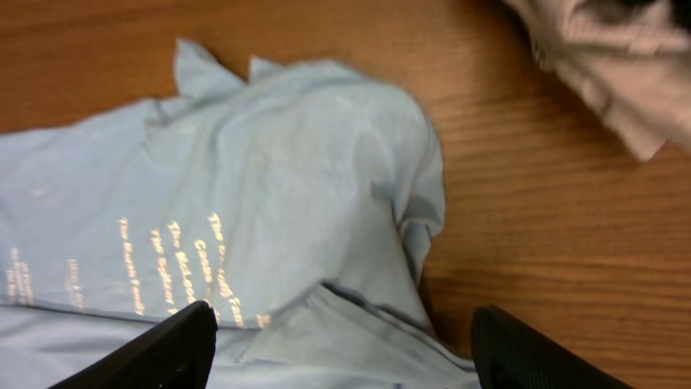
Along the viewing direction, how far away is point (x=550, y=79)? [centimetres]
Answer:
23.8 cm
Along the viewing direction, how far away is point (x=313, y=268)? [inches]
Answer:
10.9 in
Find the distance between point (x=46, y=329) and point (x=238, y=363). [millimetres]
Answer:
197 mm
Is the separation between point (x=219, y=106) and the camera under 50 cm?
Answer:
Yes
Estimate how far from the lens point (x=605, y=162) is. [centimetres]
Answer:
23.6 cm
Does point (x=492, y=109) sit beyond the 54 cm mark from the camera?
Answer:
No
